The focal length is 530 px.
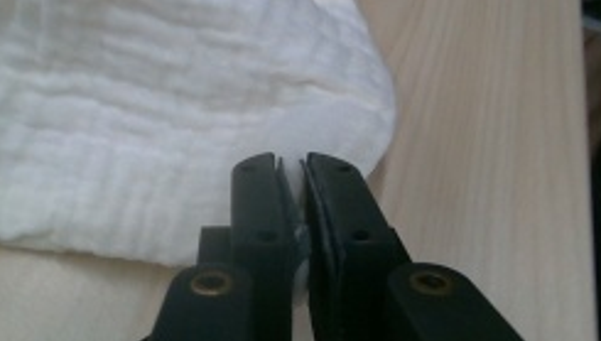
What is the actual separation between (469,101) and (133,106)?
0.346 ft

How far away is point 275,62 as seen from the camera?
0.123m

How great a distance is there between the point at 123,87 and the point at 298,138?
0.040 metres

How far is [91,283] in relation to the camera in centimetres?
9.5

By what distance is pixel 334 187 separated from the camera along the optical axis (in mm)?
91

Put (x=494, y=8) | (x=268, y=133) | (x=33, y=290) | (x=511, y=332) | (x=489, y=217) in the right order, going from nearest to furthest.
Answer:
(x=511, y=332) → (x=33, y=290) → (x=268, y=133) → (x=489, y=217) → (x=494, y=8)

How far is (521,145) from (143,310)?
0.122 metres

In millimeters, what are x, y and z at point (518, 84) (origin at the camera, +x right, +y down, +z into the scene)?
(69, -28, 179)

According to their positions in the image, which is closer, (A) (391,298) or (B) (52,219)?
(A) (391,298)

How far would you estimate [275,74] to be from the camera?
122 mm

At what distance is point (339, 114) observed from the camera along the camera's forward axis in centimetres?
12.4

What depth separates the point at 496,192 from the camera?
15.6 centimetres

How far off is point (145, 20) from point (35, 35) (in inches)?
0.97

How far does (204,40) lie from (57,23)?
0.033 metres

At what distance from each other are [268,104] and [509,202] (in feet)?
0.255

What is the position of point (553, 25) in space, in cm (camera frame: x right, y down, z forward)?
(8.9, -5.2, 19.9)

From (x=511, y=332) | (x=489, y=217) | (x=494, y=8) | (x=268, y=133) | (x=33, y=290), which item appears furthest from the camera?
(x=494, y=8)

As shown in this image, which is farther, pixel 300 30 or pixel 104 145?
pixel 300 30

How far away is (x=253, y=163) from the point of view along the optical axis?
0.319 ft

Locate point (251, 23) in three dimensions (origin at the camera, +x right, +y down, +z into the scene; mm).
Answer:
(-12, -35, 127)

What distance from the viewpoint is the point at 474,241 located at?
0.146m

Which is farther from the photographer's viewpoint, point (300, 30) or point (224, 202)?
point (300, 30)

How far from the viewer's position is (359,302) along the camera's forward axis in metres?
0.077
